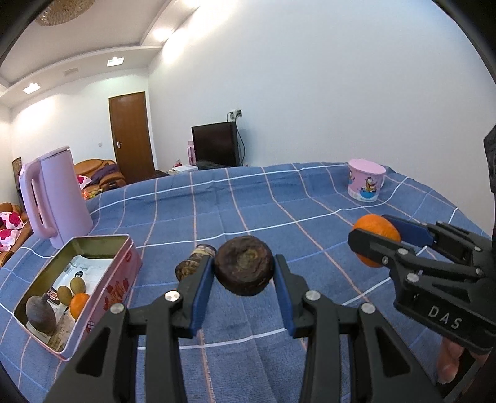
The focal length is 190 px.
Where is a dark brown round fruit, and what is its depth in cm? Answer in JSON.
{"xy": [243, 262], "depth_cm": 10.9}
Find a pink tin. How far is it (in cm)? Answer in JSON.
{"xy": [365, 181], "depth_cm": 37.1}
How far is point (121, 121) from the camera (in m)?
3.158
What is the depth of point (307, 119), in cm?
113.6
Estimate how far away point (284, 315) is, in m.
0.077
